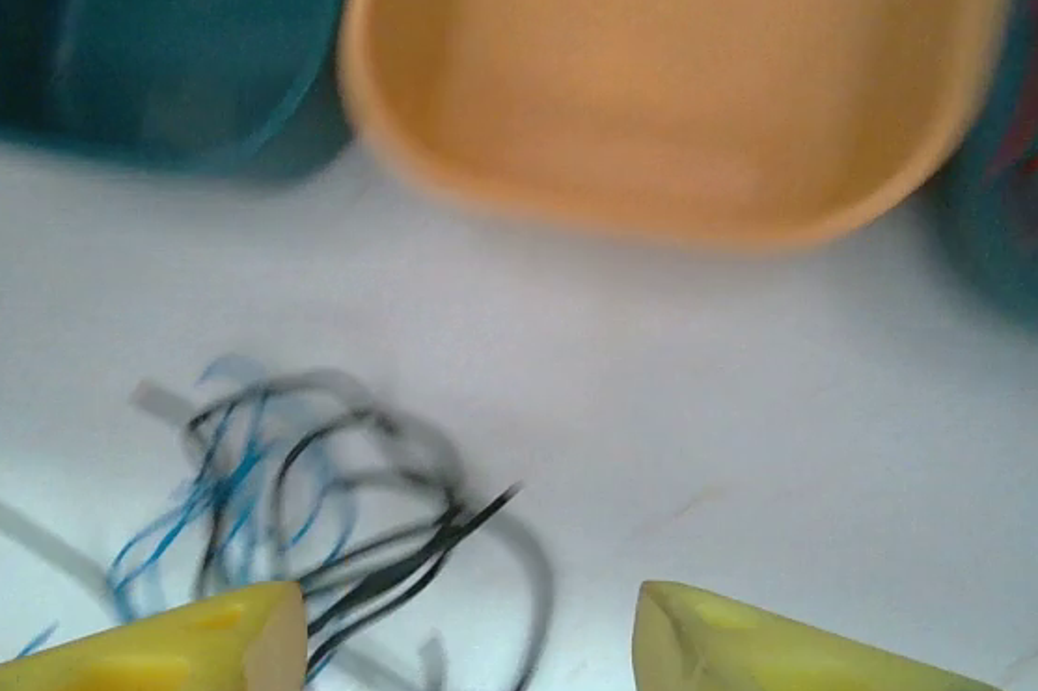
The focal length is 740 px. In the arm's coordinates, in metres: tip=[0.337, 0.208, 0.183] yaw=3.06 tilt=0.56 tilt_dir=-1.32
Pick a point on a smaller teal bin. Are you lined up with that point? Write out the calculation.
Smaller teal bin: pixel (151, 40)
Going straight down, the gripper lands at: (561, 484)
Offset right in the image: about -0.164 m
Offset up in the image: about 0.172 m
Image right, in the arm's axes = (cos(yaw), sin(yaw)) = (cos(3.06), sin(3.06)) = (-0.997, 0.082)
Image up, in the arm's axes = (-sin(yaw), cos(yaw)) = (-0.082, -0.997)
Move = offset right * image right + offset up * image up = -0.164 * (-0.997, 0.082) + 0.172 * (-0.082, -0.997) = (0.149, -0.185) m
Goal = tip + move = (0.337, 0.208) + (0.149, -0.185) = (0.486, 0.023) m
Length of the move = sqrt(0.149^2 + (-0.185)^2) = 0.238 m
Lined up (within 0.02 m)? 0.238 >= 0.02, so no
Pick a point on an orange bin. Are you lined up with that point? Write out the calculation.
Orange bin: pixel (738, 79)
Going straight down, the gripper lands at: (561, 484)
Offset right in the image: about 0.059 m
Offset up in the image: about 0.136 m
Image right, in the arm's axes = (cos(yaw), sin(yaw)) = (cos(3.06), sin(3.06)) = (-0.997, 0.082)
Image up, in the arm's axes = (-sin(yaw), cos(yaw)) = (-0.082, -0.997)
Move = offset right * image right + offset up * image up = 0.059 * (-0.997, 0.082) + 0.136 * (-0.082, -0.997) = (-0.070, -0.131) m
Goal = tip + move = (0.337, 0.208) + (-0.070, -0.131) = (0.267, 0.077) m
Length of the move = sqrt((-0.070)^2 + (-0.131)^2) = 0.149 m
Lined up (within 0.02 m)? 0.149 >= 0.02, so no
